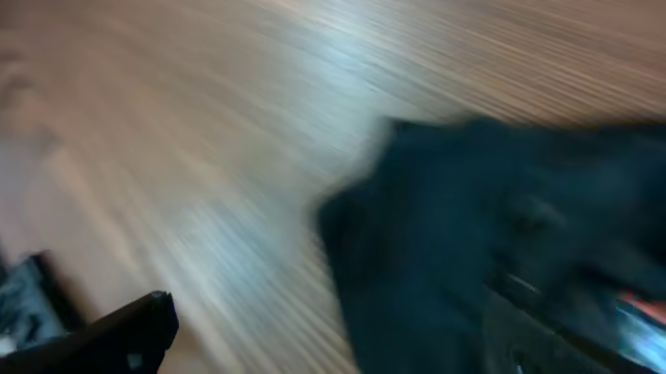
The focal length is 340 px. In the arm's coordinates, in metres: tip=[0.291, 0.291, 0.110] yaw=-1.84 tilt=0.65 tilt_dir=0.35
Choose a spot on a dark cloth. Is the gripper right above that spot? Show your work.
Dark cloth: at (447, 249)
Spot straight below the gripper: (410, 259)
Offset right in the image: about 0.022 m
Offset up in the image: about 0.007 m
Image right, in the arm's axes = (cos(yaw), sin(yaw)) = (cos(-1.84), sin(-1.84)) = (-0.266, -0.964)
Image up, in the arm's axes = (-sin(yaw), cos(yaw)) = (0.964, -0.266)
Move = offset right * image right + offset up * image up = 0.022 * (-0.266, -0.964) + 0.007 * (0.964, -0.266) = (0.001, -0.023) m
Goal = tip + move = (0.291, 0.291) + (0.001, -0.023) = (0.292, 0.268) m
Distance to move = sqrt(0.001^2 + (-0.023)^2) = 0.023 m
Lined up (within 0.02 m)? 0.023 >= 0.02, so no
